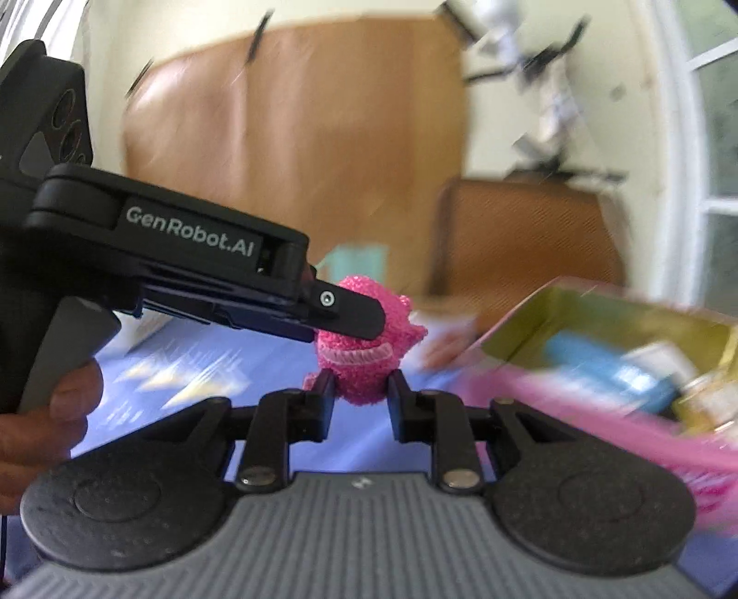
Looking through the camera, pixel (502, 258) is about 52 cm away.
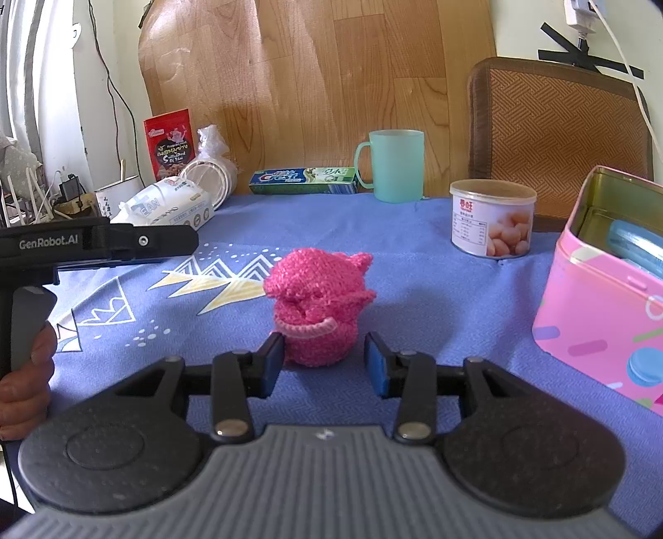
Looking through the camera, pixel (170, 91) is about 58 cm away.
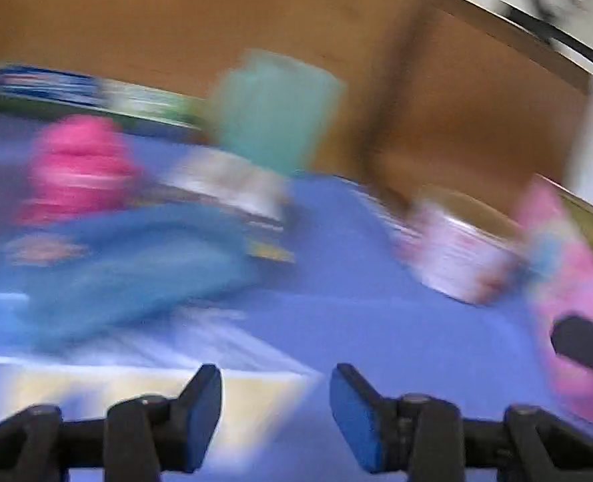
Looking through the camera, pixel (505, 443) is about 9 cm away.
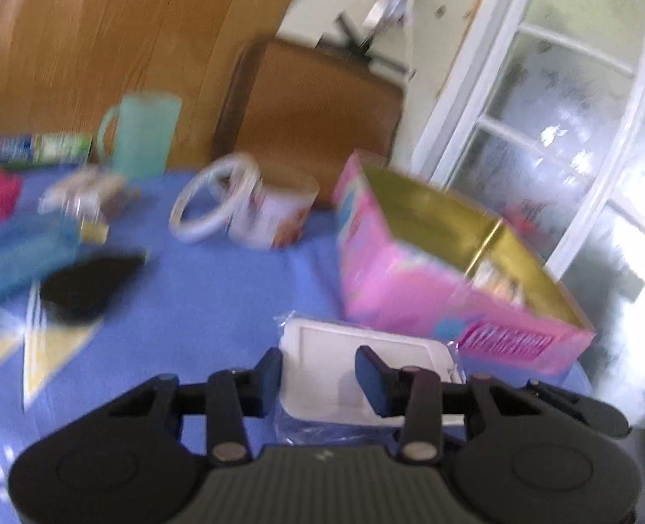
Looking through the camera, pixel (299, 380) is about 13 cm away.
